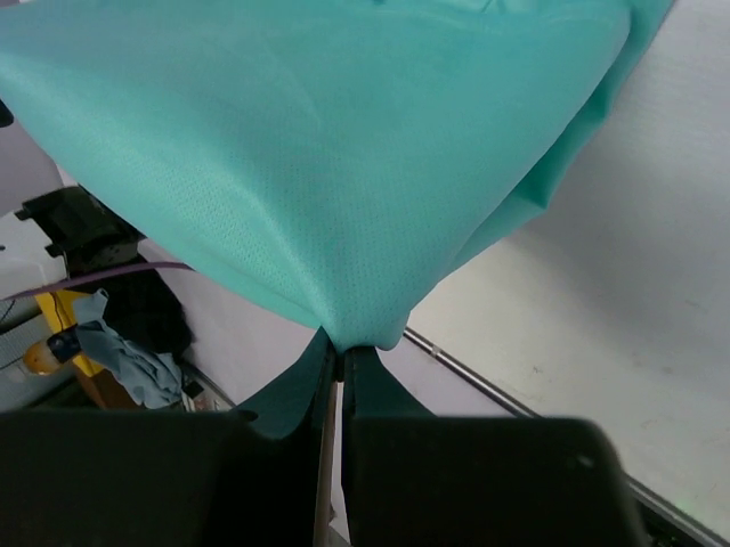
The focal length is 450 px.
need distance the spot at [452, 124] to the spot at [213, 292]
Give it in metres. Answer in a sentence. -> In the real scene, the spot at [452, 124] and the spot at [213, 292] are separated by 0.542m, point to point.
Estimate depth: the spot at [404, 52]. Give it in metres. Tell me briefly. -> The camera depth at the spot at [404, 52] is 0.193m.
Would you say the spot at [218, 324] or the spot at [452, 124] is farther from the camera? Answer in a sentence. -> Of the spot at [218, 324] and the spot at [452, 124], the one farther from the camera is the spot at [218, 324].
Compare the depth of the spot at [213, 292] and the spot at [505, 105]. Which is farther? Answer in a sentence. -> When the spot at [213, 292] and the spot at [505, 105] are compared by camera distance, the farther is the spot at [213, 292].
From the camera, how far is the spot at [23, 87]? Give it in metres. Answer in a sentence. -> The distance from the camera to the spot at [23, 87] is 0.161m.
